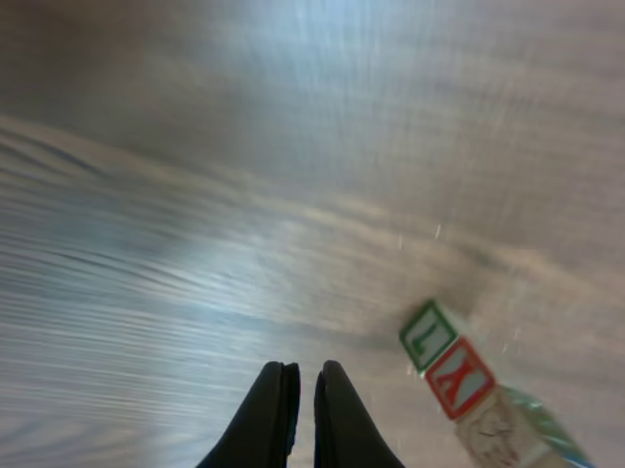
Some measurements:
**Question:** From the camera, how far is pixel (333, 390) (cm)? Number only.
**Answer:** 7.7

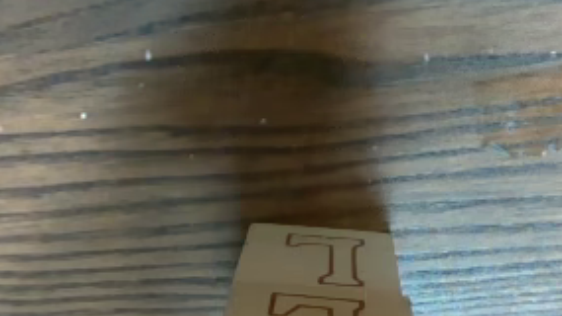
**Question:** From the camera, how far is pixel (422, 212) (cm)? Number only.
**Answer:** 13.5

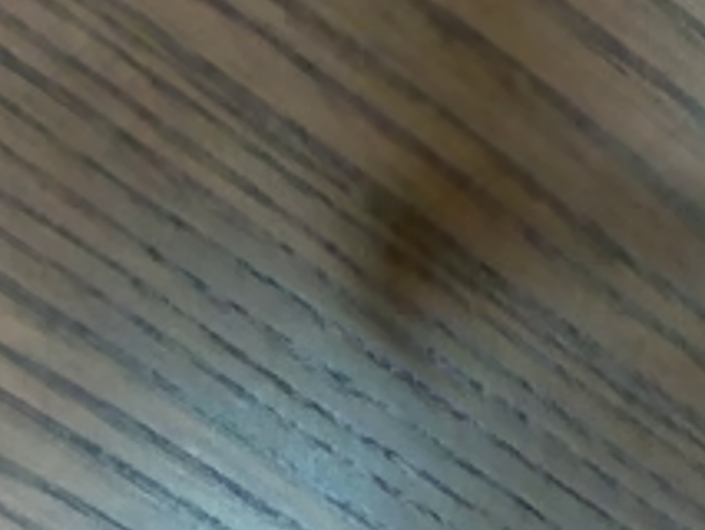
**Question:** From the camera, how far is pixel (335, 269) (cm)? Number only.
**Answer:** 13.6

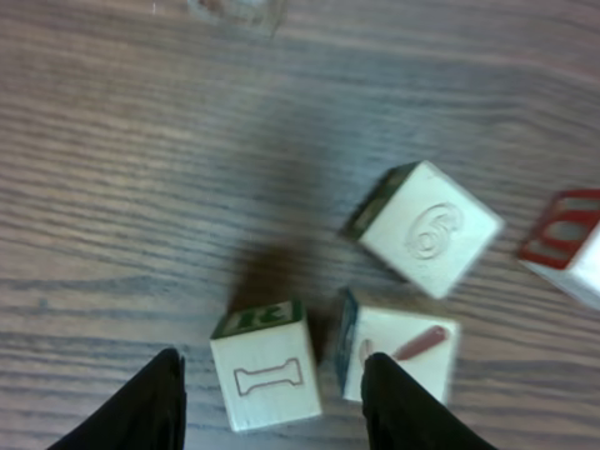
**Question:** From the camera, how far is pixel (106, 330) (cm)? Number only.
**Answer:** 15.0

